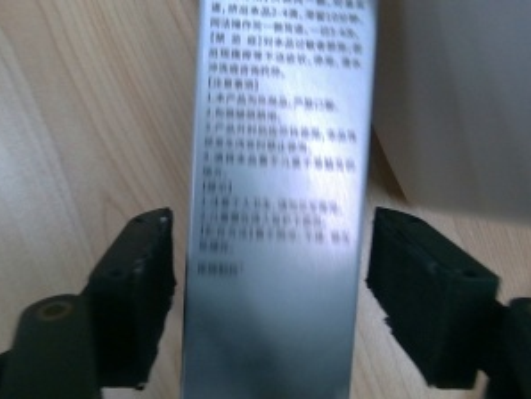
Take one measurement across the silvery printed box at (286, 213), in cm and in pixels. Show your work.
Physical span ≈ 4.4 cm
Edge pixels: (189, 208), (361, 218)
Span in pixels = √((361 - 189)² + (218 - 208)²) = 172 px
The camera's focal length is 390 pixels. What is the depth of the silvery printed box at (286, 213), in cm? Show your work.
Distance = focal length · physical span / span in pixels = 390 · 4.4 / 172 = 10.0 cm
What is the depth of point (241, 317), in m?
0.099
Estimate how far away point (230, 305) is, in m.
0.098
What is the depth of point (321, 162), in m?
0.098
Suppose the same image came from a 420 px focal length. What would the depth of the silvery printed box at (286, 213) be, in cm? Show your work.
Distance = focal length · physical span / span in pixels = 420 · 4.4 / 172 = 10.7 cm
